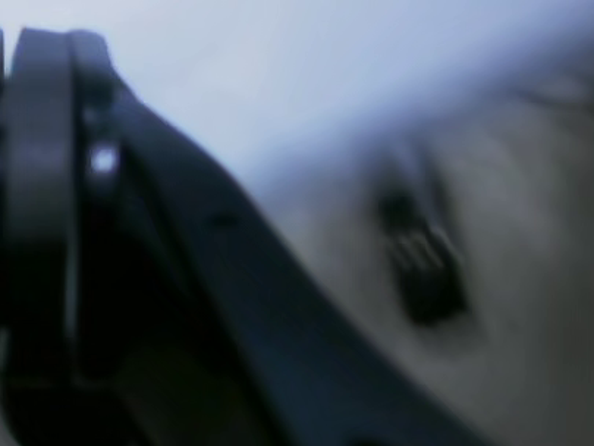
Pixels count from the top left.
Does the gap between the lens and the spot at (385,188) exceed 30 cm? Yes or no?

no

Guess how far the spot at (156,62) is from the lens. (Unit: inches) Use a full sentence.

Relative to the camera, the spot at (156,62) sits at a depth of 5.8 in.

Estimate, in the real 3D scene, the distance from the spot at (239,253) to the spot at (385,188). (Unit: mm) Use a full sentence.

The actual distance between the spot at (239,253) and the spot at (385,188) is close to 107 mm.

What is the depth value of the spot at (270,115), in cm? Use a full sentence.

From the lens, the spot at (270,115) is about 16.4 cm away.

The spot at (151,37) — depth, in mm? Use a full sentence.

The spot at (151,37) appears at a camera distance of 147 mm.

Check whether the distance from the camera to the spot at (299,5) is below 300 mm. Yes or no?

yes

